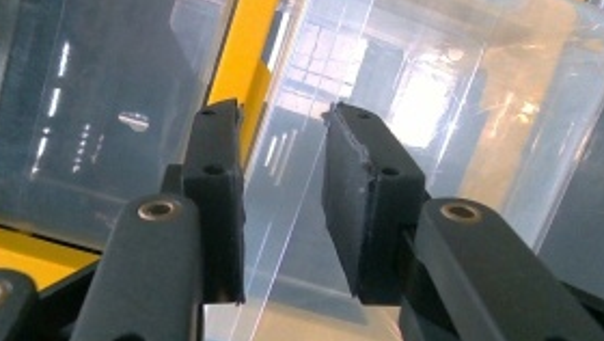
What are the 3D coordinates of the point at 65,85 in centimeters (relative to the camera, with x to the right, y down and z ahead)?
(-7.8, -2.8, 14.8)

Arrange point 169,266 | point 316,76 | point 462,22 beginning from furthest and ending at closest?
point 462,22 → point 316,76 → point 169,266

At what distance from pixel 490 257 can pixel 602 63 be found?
10.5 centimetres

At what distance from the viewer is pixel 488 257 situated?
0.072 meters

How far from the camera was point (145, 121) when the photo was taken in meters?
0.154

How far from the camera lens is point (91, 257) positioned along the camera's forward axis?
0.153 metres

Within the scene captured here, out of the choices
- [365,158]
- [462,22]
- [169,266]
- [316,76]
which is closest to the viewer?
[169,266]

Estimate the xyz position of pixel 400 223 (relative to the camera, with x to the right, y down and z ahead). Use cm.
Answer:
(1.8, 1.0, 9.2)

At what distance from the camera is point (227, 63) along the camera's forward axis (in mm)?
148

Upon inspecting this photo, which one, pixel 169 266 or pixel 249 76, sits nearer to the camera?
pixel 169 266

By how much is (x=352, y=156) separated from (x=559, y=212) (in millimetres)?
116

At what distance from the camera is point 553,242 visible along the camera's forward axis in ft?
0.598

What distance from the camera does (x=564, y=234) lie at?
18.2 cm

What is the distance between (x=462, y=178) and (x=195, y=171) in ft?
0.340

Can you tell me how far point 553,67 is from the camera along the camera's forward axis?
151 millimetres

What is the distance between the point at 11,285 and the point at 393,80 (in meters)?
0.118

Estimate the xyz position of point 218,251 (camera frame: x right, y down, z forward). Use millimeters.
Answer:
(-16, 16, 88)

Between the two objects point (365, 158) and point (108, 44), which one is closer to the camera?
point (365, 158)

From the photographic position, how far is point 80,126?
15.1 cm

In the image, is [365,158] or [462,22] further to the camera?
[462,22]

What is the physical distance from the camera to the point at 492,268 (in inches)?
2.74

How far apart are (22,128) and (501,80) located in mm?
154
